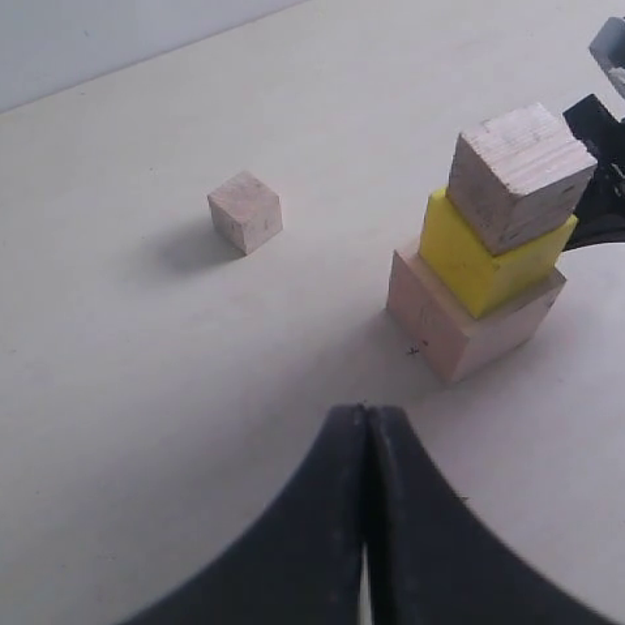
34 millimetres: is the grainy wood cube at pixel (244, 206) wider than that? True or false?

True

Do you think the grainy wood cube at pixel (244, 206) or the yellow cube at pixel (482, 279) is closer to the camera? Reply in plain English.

Comparing the grainy wood cube at pixel (244, 206) and the yellow cube at pixel (482, 279), the smaller distance from the camera belongs to the yellow cube.

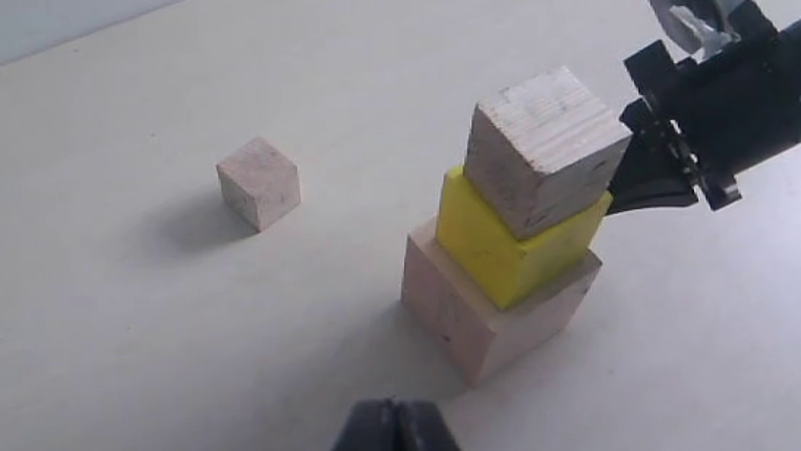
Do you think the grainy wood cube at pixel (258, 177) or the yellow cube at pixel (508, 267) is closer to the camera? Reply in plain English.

Comparing the grainy wood cube at pixel (258, 177) and the yellow cube at pixel (508, 267), the smaller distance from the camera belongs to the yellow cube.

